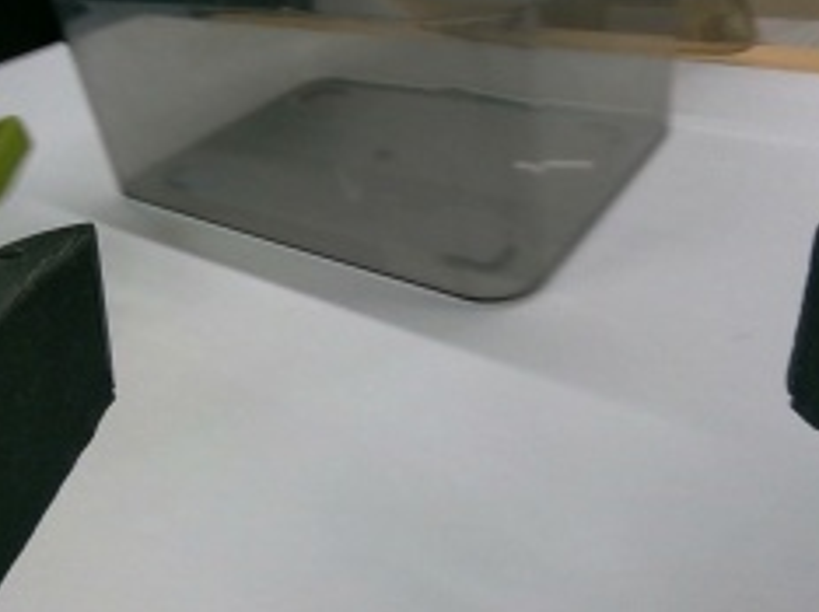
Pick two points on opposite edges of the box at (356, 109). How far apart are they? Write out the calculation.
Physical span ≈ 24.8 cm
Edges: (100, 125), (669, 90)
Span in pixels = √((669 - 100)² + (125 - 90)²) = 570 px
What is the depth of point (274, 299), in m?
0.273
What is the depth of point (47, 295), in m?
0.077
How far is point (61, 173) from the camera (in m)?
0.405
